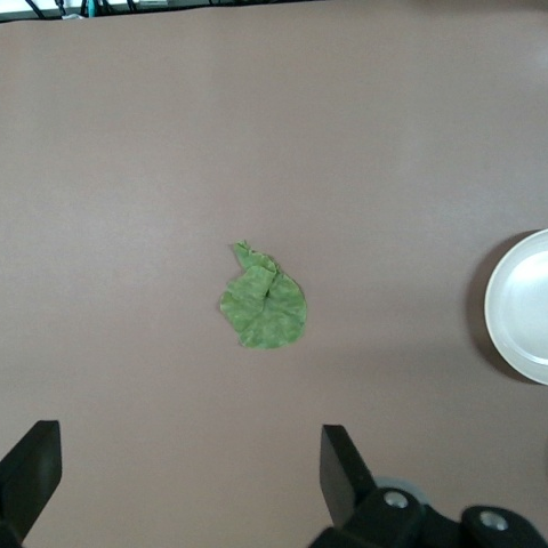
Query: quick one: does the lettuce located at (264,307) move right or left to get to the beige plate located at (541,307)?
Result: Right.
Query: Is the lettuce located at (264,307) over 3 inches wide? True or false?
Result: True.
